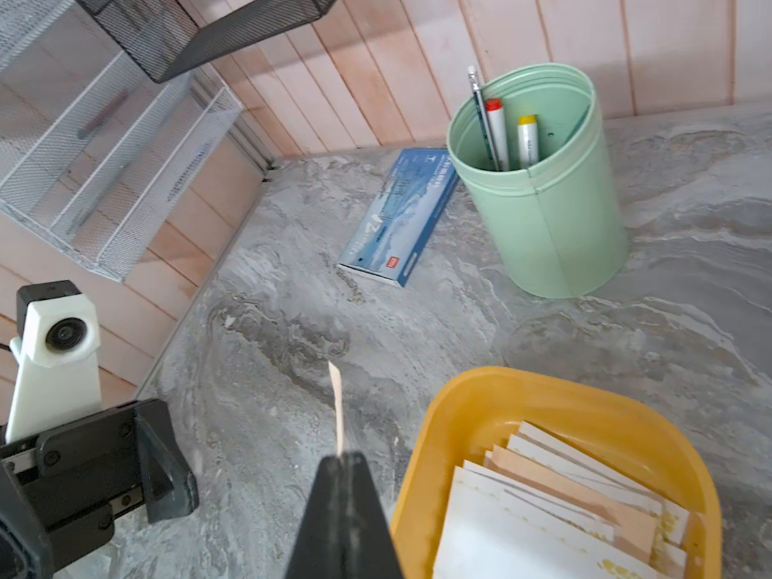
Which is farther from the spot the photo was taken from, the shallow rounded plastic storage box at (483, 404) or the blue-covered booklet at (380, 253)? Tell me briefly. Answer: Farther: the blue-covered booklet
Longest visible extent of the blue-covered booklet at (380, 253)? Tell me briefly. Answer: Roughly 18.9 cm at its longest.
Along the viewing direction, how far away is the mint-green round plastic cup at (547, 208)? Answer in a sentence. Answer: I'd say 31.2 cm.
